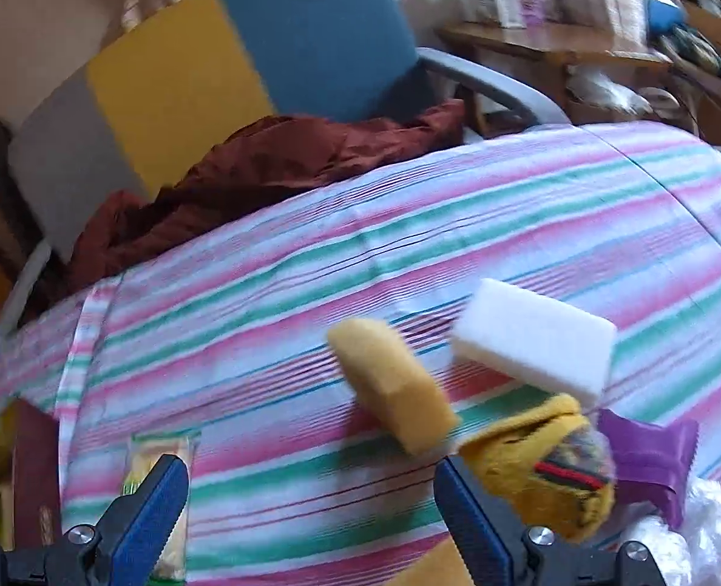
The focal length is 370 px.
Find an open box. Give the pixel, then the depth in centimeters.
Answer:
[38, 483], 19.2 centimeters

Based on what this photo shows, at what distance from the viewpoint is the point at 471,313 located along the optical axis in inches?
9.00

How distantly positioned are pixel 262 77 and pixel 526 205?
0.709 meters

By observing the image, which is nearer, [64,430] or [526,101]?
[64,430]

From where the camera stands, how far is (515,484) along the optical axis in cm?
14.0

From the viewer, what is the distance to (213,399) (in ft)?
0.827

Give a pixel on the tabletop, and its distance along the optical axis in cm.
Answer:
(379, 271), 30.3 cm

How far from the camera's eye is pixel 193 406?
0.251 meters

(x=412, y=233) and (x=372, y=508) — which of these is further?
(x=412, y=233)

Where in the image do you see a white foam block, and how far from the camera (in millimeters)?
(537,349), 200 millimeters

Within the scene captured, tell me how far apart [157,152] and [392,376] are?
0.907 m

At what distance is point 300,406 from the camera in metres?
0.234

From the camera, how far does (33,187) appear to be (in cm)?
74.2

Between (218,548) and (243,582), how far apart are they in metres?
0.029

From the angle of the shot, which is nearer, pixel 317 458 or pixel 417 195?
pixel 317 458

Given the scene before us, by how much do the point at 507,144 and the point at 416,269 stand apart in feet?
0.763

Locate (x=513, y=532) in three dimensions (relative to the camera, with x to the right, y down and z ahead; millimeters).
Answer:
(39, 54, 70)

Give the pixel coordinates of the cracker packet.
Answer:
(178, 546)

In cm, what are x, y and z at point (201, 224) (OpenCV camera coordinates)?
(-21.7, -10.2, 48.3)

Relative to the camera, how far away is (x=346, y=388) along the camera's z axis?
23.6 cm

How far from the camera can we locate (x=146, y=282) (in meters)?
0.385
